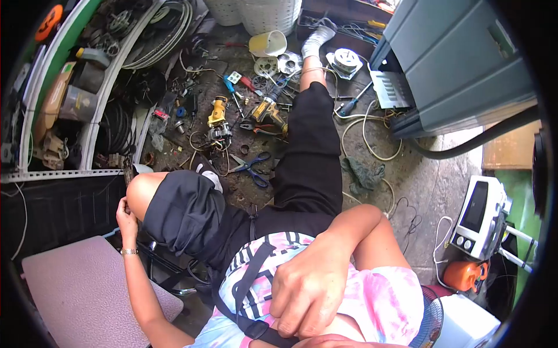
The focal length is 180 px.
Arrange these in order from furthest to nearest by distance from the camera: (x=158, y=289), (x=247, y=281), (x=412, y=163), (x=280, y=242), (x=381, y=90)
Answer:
(x=412, y=163) > (x=381, y=90) > (x=158, y=289) > (x=280, y=242) > (x=247, y=281)

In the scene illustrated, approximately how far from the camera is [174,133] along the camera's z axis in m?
0.80

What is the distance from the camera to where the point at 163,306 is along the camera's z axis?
418 mm

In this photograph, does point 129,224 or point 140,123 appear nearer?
point 129,224

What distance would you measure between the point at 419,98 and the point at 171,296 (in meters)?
1.13

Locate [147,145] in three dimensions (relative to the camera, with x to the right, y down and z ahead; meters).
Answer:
(-0.711, -0.168, 0.835)

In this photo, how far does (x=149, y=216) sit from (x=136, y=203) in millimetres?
43

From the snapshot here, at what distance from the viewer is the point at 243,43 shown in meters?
0.75

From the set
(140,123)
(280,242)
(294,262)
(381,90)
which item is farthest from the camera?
(140,123)

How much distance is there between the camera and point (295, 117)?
1.752ft

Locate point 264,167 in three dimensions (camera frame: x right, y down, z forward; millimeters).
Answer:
(-32, -31, 769)

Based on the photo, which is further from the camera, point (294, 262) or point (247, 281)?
point (247, 281)

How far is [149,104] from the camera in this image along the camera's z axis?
0.74 meters

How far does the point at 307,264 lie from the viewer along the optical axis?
0.555 ft

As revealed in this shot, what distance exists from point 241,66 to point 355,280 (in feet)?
3.04

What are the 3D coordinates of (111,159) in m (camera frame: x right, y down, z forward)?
(-0.863, -0.083, 0.669)

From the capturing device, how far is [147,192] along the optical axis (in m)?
0.32

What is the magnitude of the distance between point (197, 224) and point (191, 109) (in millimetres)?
617

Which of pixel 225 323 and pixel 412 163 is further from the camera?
pixel 412 163

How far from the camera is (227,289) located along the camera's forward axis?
0.23 metres

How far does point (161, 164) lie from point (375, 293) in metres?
1.01

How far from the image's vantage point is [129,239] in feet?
1.05

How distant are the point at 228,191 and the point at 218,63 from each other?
2.142 ft
